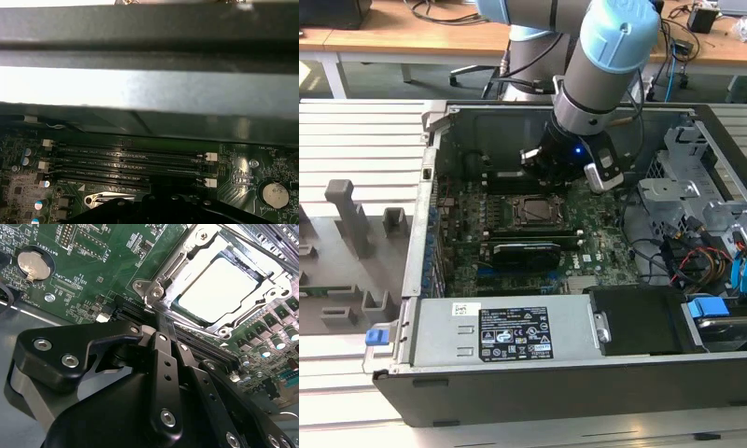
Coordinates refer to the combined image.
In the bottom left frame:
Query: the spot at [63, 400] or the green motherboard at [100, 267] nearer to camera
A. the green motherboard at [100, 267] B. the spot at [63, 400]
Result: B.
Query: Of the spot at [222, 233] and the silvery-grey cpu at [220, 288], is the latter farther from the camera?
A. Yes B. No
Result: A.
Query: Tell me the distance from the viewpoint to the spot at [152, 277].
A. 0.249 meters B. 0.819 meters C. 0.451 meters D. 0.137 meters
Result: D.
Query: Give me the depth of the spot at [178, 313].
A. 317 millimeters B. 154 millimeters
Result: B.
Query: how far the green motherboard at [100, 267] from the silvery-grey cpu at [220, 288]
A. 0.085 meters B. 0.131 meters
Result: A.
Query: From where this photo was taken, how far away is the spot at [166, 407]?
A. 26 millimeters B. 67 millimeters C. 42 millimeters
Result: B.
